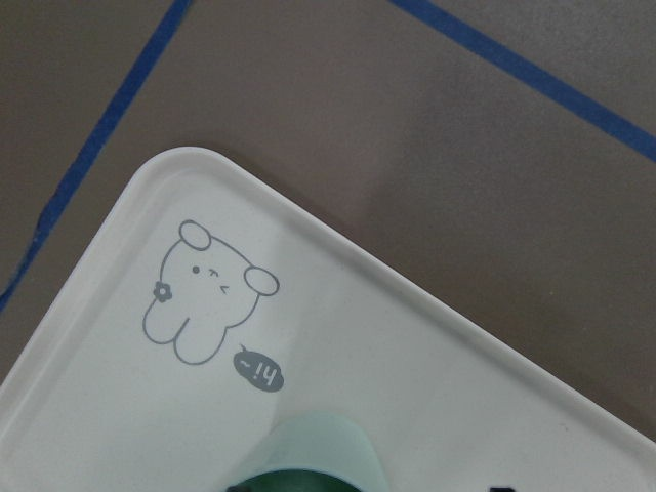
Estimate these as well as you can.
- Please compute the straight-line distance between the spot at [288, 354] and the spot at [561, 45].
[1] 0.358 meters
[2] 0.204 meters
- 2
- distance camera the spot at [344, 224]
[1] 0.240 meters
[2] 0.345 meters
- 1
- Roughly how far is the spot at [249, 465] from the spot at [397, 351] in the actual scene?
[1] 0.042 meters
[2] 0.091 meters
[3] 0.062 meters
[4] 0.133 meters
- 2
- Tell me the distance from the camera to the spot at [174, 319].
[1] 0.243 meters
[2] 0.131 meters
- 1
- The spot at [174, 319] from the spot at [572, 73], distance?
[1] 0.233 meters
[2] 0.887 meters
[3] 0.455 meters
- 1
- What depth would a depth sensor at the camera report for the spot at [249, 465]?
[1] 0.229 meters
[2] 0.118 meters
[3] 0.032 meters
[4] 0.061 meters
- 1
